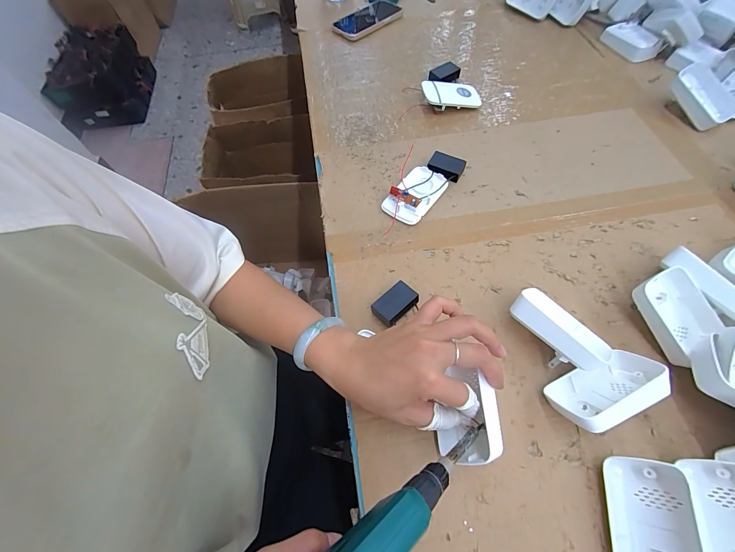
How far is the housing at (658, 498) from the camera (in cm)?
25.9
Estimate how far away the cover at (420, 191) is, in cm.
44.3
